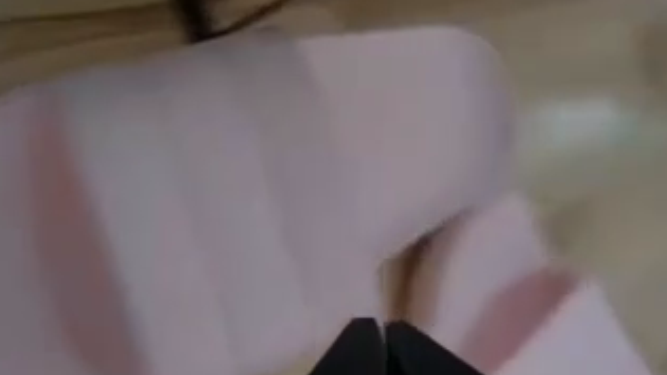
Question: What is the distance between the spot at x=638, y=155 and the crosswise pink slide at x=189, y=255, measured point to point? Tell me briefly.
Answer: 37.3 cm or so.

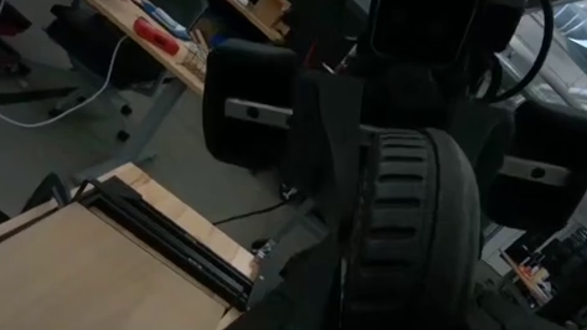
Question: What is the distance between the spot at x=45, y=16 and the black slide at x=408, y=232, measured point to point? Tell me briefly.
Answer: 290.6 cm or so.

